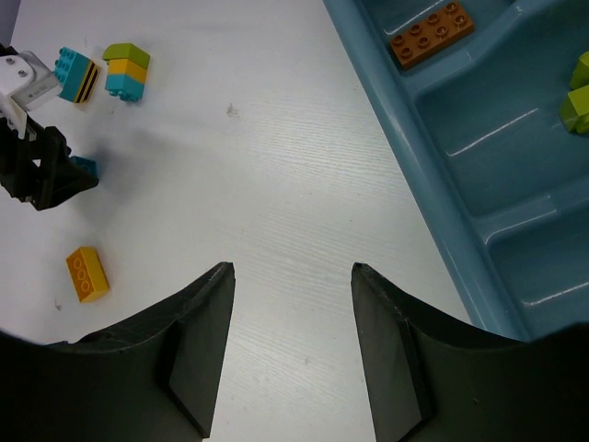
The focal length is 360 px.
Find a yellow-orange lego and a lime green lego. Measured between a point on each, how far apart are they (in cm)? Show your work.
Yellow-orange lego: pixel (86, 273), depth ≈ 44.3 cm
Lime green lego: pixel (121, 51), depth ≈ 44.0 cm
Offset across the image ≈ 27.7 cm
Depth offset = 44.3 − 44.0 = 0.3 cm
Distance = √(offset across the image² + depth offset²) = √(27.7² + 0.3²) = 27.7 cm
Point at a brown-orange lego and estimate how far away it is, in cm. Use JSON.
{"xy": [444, 27], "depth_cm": 30.1}
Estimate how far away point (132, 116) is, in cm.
46.6
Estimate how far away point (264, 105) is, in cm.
38.7
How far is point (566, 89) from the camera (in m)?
0.27
